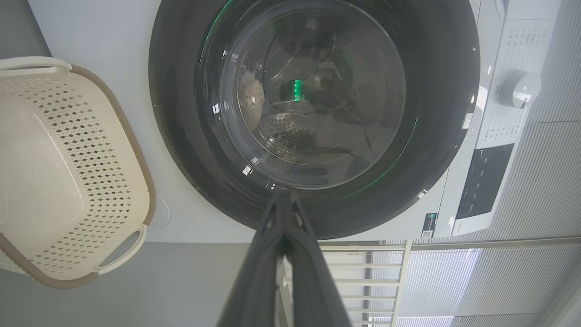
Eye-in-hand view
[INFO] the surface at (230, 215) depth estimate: 16.4 inches.
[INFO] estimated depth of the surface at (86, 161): 15.9 inches.
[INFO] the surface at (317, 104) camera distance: 15.4 inches.
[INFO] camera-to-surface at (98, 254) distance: 13.8 inches.
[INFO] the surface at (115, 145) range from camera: 15.6 inches.
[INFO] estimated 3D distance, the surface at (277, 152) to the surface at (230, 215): 5.9 inches.
